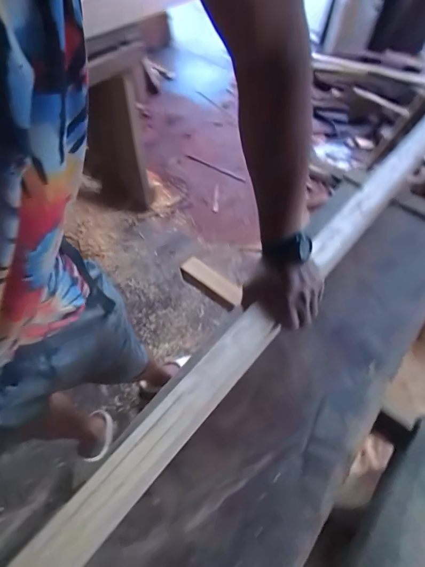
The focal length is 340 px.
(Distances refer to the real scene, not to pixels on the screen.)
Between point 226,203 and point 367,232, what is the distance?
4.246ft

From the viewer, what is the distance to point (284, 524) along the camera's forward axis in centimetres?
43.3

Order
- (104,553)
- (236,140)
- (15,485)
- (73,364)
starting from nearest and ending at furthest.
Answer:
(104,553) → (73,364) → (15,485) → (236,140)

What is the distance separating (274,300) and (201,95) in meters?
2.429

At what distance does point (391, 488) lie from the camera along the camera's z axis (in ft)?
1.746

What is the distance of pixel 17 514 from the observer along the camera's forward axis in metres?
1.023

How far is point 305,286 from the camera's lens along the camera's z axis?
48.4cm

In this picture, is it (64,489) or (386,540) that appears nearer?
(386,540)

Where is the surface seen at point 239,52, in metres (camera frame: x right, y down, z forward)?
(0.026, -0.219, 0.318)

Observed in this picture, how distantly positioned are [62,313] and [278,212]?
0.323m

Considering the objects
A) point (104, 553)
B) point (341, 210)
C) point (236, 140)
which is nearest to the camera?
point (104, 553)

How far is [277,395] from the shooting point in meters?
0.526

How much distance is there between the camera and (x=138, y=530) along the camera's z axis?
1.430 ft

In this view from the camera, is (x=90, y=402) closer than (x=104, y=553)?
No

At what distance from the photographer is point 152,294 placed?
1.497 meters

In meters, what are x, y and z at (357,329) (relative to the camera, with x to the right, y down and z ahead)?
(0.255, 0.081, 0.591)

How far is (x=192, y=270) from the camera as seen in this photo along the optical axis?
705mm

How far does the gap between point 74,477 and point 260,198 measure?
1.084 m

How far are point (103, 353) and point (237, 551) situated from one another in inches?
14.27

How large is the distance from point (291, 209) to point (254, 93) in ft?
0.454

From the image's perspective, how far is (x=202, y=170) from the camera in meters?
2.101

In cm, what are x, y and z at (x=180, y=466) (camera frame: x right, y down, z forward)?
(-4.4, 24.8, 45.5)
